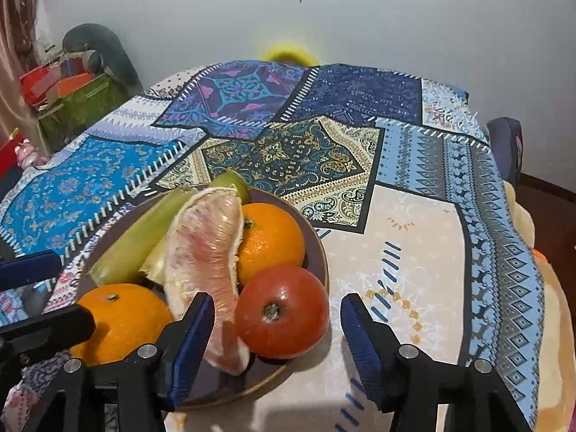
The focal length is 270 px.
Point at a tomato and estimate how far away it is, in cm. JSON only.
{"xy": [284, 311], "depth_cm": 11.7}
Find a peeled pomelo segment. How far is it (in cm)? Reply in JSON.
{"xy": [206, 251], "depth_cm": 14.7}
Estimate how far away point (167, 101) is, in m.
0.415
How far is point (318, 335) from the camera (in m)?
0.121
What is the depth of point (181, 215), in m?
0.149
